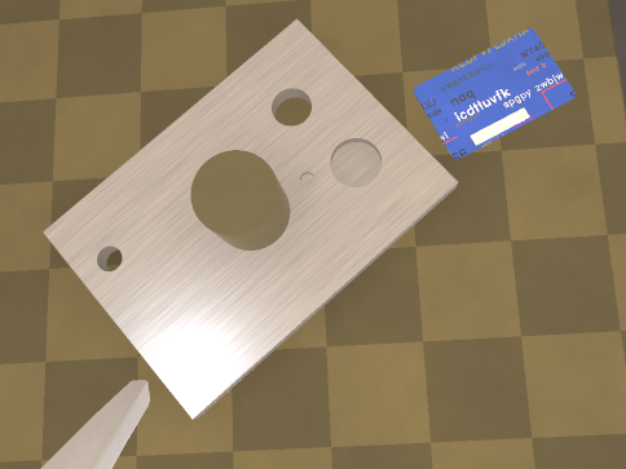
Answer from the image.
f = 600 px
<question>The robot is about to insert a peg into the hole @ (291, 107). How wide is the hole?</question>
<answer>around 0.025 meters</answer>
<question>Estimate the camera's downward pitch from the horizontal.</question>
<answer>around 77 deg</answer>
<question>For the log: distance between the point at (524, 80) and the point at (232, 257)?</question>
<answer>around 0.209 meters</answer>
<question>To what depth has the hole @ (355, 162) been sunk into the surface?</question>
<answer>around 0.007 meters</answer>
